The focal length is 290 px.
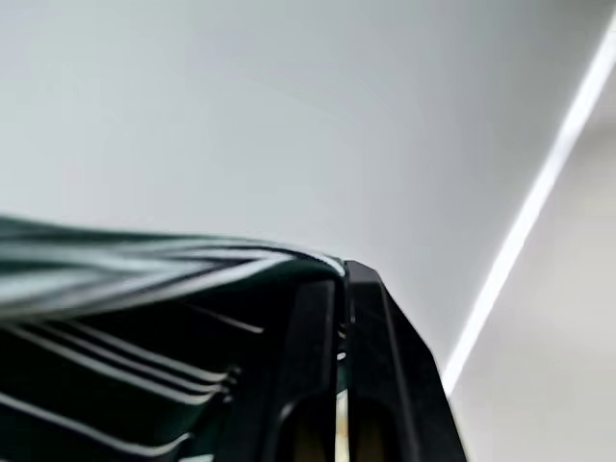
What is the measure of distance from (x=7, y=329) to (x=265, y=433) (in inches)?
3.84

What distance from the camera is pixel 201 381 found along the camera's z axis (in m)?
0.09

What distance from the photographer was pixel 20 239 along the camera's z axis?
0.357 ft

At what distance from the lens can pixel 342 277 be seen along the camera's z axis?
76 mm

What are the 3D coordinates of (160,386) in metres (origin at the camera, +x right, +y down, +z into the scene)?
(-0.050, 0.046, 0.097)

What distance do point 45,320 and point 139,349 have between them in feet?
0.11

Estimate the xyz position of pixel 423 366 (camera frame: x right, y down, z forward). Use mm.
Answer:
(23, 24, 60)

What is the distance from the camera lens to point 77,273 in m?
0.11

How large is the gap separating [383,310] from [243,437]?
3.8 centimetres

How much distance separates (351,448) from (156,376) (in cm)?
7.1

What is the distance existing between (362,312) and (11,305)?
11.4cm

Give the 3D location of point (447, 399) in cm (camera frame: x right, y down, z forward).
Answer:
(2.6, 2.9, 5.6)

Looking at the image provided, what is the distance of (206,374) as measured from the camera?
90mm

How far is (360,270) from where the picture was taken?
0.08 metres

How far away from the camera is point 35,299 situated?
0.10 meters

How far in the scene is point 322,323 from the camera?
0.06 meters

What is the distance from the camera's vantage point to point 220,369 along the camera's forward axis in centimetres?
8.6
